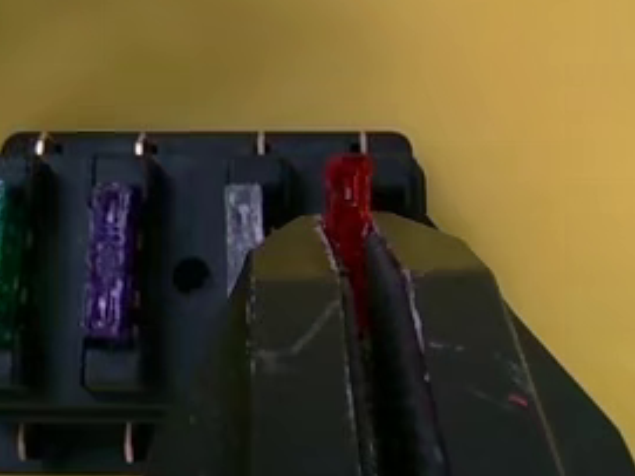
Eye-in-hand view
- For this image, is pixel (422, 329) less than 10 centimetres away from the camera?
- Yes.
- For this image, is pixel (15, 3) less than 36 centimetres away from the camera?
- Yes.
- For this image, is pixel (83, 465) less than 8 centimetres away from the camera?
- No.
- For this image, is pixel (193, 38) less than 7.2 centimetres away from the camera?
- No.
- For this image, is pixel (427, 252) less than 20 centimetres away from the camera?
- Yes.
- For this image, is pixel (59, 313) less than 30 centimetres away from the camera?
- Yes.
